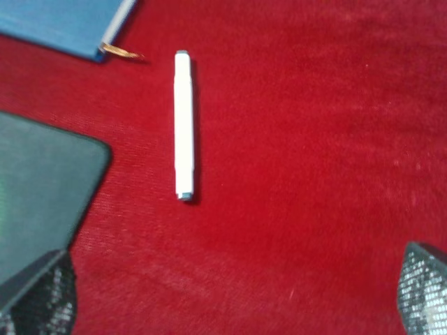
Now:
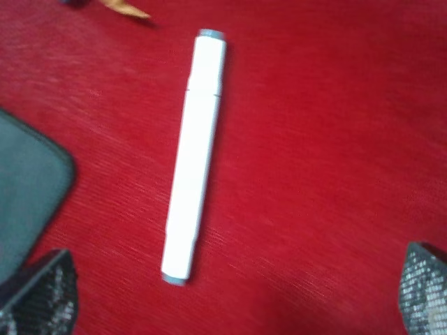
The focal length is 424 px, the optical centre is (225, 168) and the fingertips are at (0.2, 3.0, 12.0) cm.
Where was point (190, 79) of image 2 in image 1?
[175, 77]
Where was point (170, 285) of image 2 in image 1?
[183, 209]
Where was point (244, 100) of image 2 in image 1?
[209, 86]
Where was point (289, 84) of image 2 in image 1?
[233, 70]
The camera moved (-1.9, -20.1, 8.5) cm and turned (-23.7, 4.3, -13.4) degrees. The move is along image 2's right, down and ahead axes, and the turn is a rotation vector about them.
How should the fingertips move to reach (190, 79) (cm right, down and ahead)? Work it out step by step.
In image 1: (175, 77)
Lens distortion: small
Corrected for the turn = (175, 77) rotated by (23.7, -4.3, 13.4) degrees = (179, -155)
Disparity in y = -155 - 79 = -234 px
Pixels from centre = -155 - 168 = -323 px
Depth = (focal length * move down - pixels from centre * move ahead) / disparity = (424 * (-20.1) - (-323) * 8.5) / (-234) = (-8522.4 - (-2745.5)) / (-234) = -5776.9 / (-234) = 24.7 cm
Right of the camera = (x - centre x) * depth / focal length = (190 - 225) * 24.7 / 424 = -2.0 cm
Down from the camera = (y - centre y) * depth / focal length = (79 - 168) * 24.7 / 424 = -5.2 cm
From the fingertips = (right, down, depth) - fingertips = (-2.0, -5.2, 24.7) - (0.2, 3.0, 12.0) = (-2.2, -8.2, 12.7) cm
Between the fingers? no
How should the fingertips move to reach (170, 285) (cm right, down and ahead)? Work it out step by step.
In image 1: (183, 209)
Lens distortion: small
Corrected for the turn = (183, 209) rotated by (23.7, -4.3, 13.4) degrees = (160, 14)
Disparity in y = 14 - 285 = -271 px
Pixels from centre = 14 - 168 = -154 px
Depth = (focal length * move down - pixels from centre * move ahead) / disparity = (424 * (-20.1) - (-154) * 8.5) / (-271) = (-8522.4 - (-1309)) / (-271) = -7213.4 / (-271) = 26.6 cm
Right of the camera = (x - centre x) * depth / focal length = (170 - 225) * 26.6 / 424 = -3.5 cm
Down from the camera = (y - centre y) * depth / focal length = (285 - 168) * 26.6 / 424 = 7.3 cm
From the fingertips = (right, down, depth) - fingertips = (-3.5, 7.3, 26.6) - (0.2, 3.0, 12.0) = (-3.7, 4.3, 14.6) cm
Between the fingers? no
